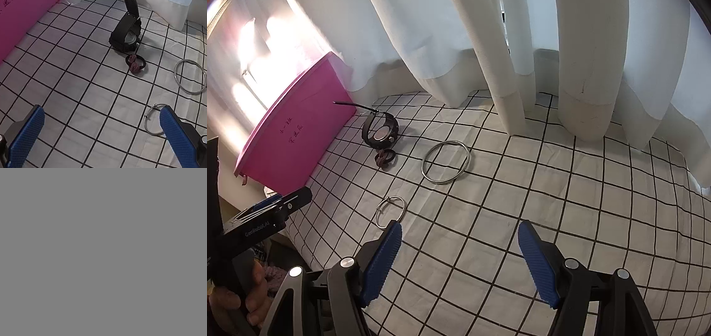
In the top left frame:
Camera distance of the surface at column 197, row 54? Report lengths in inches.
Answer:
11.0 in
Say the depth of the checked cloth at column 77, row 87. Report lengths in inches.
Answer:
9.6 in
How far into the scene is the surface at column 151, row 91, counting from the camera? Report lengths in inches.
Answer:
9.6 in
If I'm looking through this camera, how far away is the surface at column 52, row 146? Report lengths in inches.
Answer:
7.9 in
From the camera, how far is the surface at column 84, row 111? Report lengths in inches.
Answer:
8.9 in
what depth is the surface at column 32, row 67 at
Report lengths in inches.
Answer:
10.0 in
